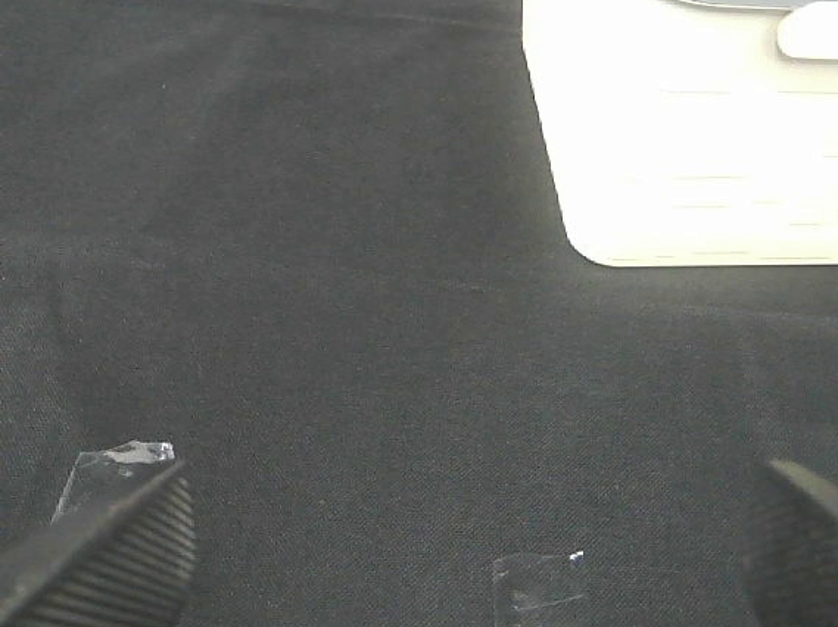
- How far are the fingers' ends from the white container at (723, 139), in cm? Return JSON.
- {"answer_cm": 29.4}
